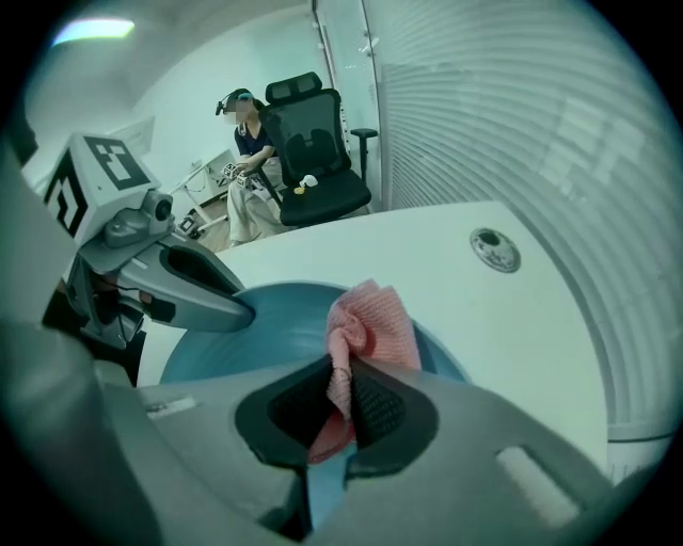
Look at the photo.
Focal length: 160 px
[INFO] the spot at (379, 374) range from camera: 7.6 centimeters.
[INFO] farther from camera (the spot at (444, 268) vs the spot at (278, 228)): The spot at (278, 228).
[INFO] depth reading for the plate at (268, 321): 12.7 centimeters.
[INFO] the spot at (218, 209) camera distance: 227.6 centimeters.
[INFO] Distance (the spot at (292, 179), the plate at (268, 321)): 117.7 centimeters.
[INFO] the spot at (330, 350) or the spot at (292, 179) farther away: The spot at (292, 179).
